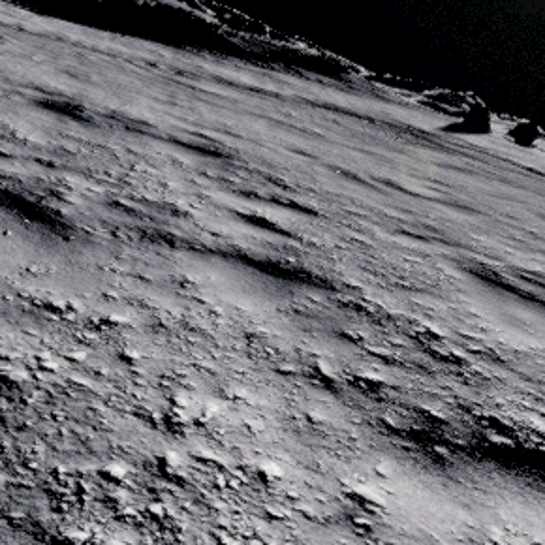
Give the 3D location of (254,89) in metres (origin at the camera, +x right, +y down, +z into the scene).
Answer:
(-0.50, -6.34, 21.04)

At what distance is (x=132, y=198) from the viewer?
16.9 feet

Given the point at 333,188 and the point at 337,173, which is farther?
the point at 337,173

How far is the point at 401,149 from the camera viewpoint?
15152 mm

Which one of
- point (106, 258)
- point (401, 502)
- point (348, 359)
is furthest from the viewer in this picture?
point (106, 258)

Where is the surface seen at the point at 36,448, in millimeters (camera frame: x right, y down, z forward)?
(-764, 581, 2108)

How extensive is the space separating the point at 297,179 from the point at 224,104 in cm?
707

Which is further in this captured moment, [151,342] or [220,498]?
[151,342]

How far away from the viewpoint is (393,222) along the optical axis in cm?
696

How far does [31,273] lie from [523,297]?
4.12 metres

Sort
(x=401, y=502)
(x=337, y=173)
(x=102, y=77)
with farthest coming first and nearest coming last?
(x=102, y=77) → (x=337, y=173) → (x=401, y=502)

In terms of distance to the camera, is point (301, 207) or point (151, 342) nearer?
point (151, 342)

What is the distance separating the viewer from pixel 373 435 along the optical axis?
262 centimetres

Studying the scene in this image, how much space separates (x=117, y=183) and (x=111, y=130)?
2.46 m

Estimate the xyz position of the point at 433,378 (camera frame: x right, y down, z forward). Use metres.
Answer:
(0.92, 0.60, 3.30)

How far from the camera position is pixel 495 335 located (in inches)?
166

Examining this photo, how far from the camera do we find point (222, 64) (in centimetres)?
2829

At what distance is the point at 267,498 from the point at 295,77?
103ft

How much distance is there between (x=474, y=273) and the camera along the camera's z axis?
573cm

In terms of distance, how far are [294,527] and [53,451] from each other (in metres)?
0.84

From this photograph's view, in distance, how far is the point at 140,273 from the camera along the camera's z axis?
3700mm

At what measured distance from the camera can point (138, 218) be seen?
4.66m

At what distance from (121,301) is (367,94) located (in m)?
31.5
